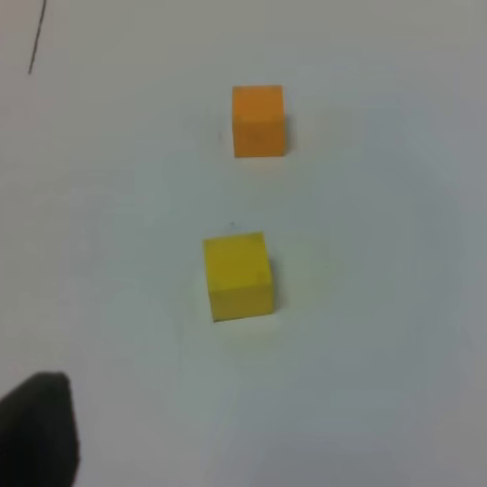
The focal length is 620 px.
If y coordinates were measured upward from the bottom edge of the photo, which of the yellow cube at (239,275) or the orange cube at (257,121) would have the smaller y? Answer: the yellow cube
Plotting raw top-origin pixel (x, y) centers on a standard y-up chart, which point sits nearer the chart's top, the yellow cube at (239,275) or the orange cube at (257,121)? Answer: the yellow cube
